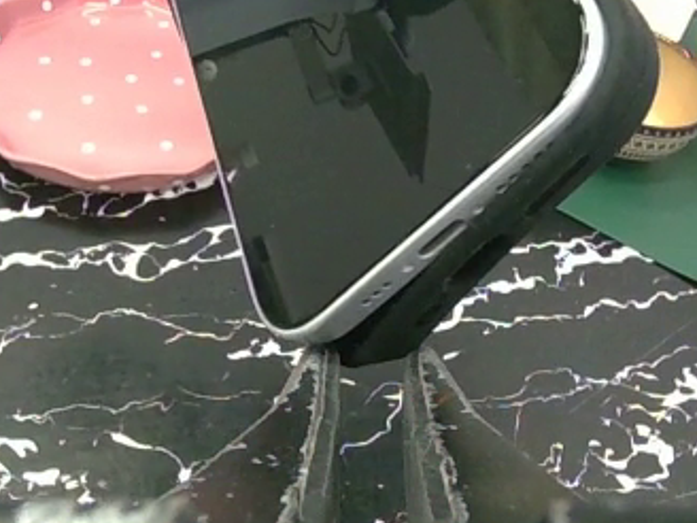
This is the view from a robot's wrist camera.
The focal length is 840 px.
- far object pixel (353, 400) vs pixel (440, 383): Pixel (353, 400).
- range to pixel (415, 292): 11.9 cm.
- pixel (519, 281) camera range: 48.3 cm.
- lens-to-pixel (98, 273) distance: 44.1 cm.
